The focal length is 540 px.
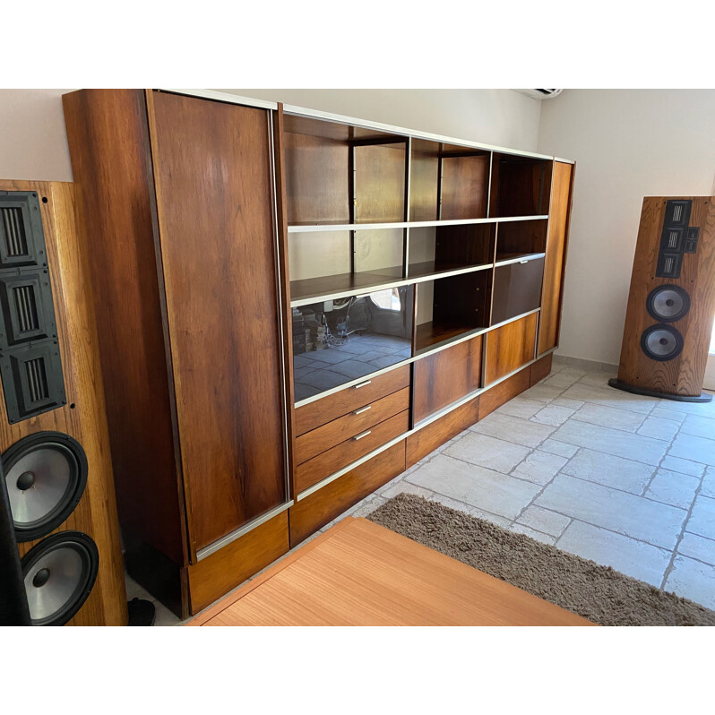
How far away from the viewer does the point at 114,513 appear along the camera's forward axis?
5.14 ft

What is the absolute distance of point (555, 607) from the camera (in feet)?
3.73

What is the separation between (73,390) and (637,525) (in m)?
2.25

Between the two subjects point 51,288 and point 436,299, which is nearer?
point 51,288

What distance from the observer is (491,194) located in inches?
139

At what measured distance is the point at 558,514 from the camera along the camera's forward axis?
2.40m

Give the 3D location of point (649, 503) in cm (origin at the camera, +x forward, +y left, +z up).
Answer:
(250, -135, -68)

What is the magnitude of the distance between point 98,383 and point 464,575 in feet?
3.45

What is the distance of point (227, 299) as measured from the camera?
1.68 metres

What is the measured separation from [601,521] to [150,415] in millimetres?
1919

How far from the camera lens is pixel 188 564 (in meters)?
1.73

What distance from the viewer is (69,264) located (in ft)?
4.31

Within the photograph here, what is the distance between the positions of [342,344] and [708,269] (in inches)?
108

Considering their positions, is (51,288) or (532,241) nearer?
(51,288)

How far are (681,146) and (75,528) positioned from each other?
4353 mm

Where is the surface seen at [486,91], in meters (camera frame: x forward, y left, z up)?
(3.73, -0.89, 1.83)

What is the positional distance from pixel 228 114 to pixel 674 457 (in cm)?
281

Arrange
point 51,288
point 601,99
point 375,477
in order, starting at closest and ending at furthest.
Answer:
point 51,288
point 375,477
point 601,99

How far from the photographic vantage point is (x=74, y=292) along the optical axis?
52.6 inches

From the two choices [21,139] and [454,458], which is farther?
[454,458]

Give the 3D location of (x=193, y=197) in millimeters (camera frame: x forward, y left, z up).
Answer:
(1532, 462, 452)

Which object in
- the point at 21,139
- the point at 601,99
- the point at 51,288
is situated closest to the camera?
the point at 51,288

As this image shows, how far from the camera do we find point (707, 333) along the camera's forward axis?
3629 mm
